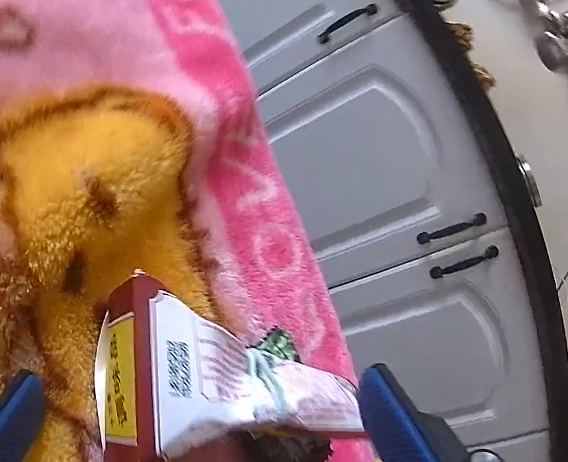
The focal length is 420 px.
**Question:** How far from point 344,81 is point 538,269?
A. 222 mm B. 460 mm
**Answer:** B. 460 mm

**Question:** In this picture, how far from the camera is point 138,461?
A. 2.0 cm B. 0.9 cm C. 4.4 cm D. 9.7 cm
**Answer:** D. 9.7 cm

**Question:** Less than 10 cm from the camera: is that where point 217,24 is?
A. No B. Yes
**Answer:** A. No

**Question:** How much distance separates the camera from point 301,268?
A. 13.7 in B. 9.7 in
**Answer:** B. 9.7 in

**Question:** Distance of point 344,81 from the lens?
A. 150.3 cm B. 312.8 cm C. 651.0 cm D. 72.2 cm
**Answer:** D. 72.2 cm

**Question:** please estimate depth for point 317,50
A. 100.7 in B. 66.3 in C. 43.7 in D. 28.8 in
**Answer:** D. 28.8 in

